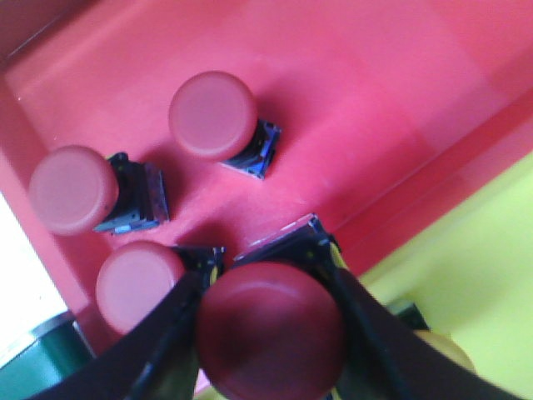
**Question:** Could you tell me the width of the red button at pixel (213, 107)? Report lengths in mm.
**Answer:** Approx. 37 mm

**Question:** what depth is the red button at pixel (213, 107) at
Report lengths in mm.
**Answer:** Approx. 172 mm

